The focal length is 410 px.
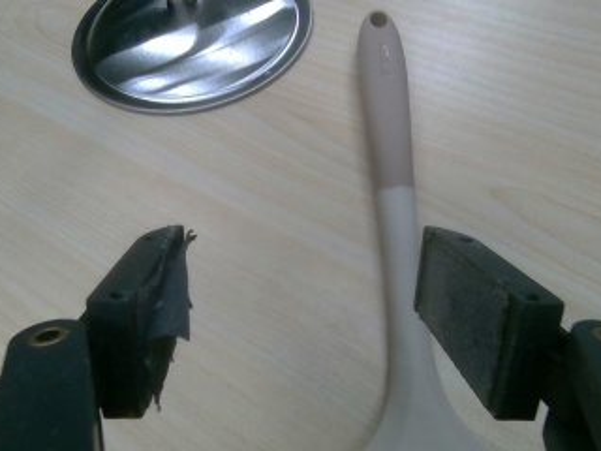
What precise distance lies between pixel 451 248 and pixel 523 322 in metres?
0.021

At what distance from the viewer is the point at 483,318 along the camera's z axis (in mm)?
77

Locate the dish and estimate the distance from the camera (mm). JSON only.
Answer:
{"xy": [192, 47], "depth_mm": 231}

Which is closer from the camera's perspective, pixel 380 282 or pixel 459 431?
pixel 459 431

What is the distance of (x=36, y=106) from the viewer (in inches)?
8.56

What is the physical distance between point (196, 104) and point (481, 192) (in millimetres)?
146

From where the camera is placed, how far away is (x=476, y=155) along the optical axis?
19.8cm

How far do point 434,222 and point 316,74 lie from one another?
105 millimetres

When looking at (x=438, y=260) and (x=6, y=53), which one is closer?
(x=438, y=260)

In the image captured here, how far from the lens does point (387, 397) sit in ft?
0.490

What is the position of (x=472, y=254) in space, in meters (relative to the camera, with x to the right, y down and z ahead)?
(0.033, 0.006, 0.083)

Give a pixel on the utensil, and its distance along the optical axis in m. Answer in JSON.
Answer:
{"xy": [391, 186], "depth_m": 0.187}

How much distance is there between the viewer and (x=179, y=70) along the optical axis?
0.735 ft

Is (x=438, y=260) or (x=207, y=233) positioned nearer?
(x=438, y=260)

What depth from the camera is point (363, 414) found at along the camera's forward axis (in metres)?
0.146

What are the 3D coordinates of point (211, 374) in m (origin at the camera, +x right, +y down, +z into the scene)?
(-0.034, 0.056, 0.151)

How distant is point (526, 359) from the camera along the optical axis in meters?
0.071

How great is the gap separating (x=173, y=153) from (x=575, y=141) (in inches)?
7.48

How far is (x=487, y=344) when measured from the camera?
75mm
